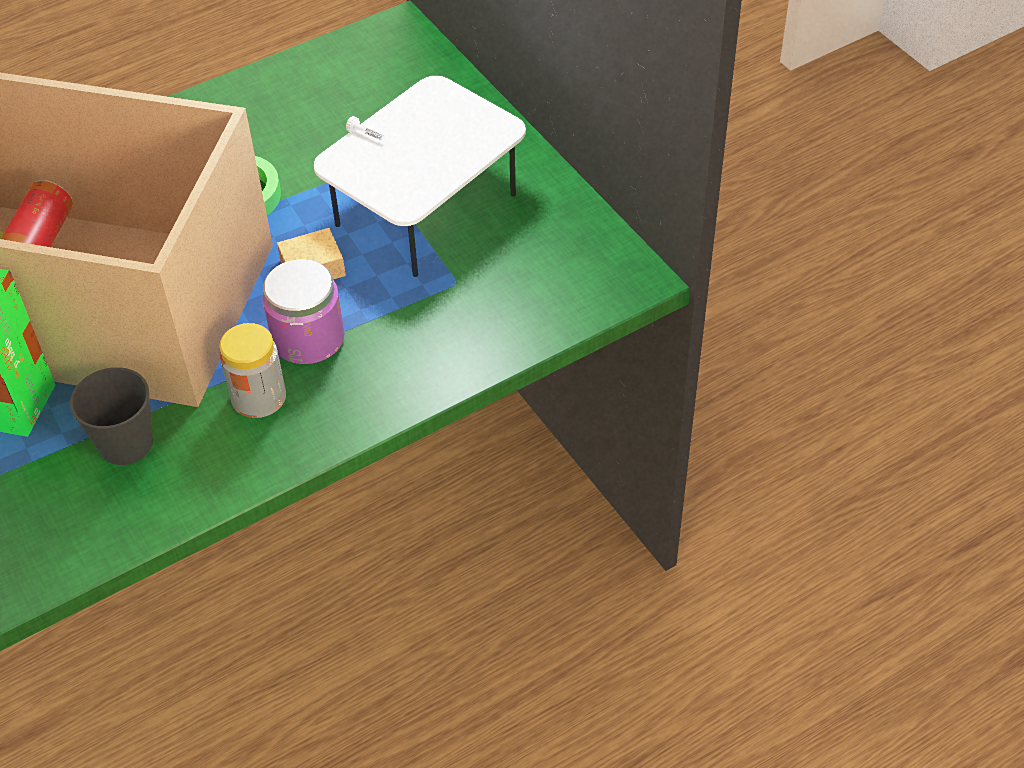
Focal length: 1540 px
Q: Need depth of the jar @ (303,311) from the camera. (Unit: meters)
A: 1.70 m.
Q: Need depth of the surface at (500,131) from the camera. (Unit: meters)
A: 1.86 m.
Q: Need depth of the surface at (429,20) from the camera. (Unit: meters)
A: 2.17 m.
